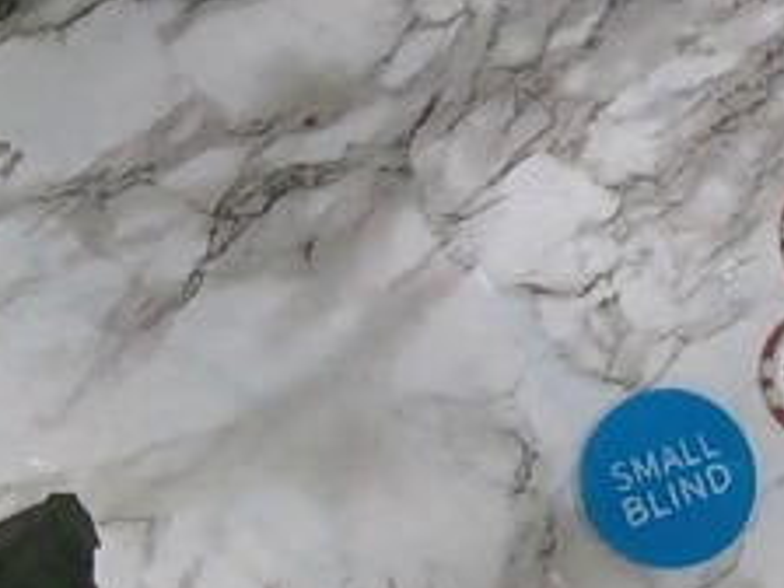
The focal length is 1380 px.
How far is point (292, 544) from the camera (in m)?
0.36
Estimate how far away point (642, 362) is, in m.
0.39
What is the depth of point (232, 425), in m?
0.36
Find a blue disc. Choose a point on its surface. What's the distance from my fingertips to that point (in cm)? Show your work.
Where the fingertips would meet: pixel (492, 543), depth ≈ 14.9 cm
Blue disc: pixel (670, 477), depth ≈ 38.3 cm
Ahead = object depth - fingertip depth = 38.3 - 14.9 = 23.4 cm
Right of the fingertips ≈ 3.9 cm
Down from the fingertips ≈ 1.1 cm
Distance = √(ahead² + right² + down²) = √(23.4² + 3.9² + 1.1²) = 23.7 cm
